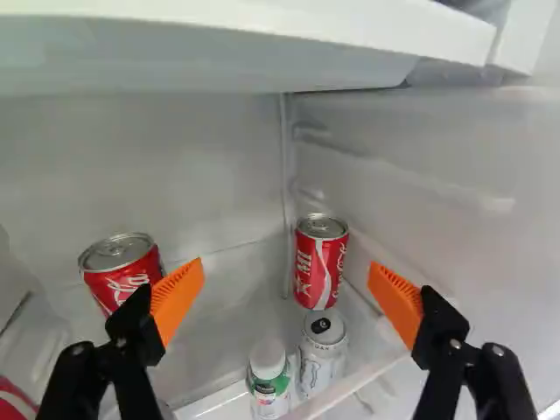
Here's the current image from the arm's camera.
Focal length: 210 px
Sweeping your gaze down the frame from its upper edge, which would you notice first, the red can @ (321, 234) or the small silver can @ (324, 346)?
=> the red can
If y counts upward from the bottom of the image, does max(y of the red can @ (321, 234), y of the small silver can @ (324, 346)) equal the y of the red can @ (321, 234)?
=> yes
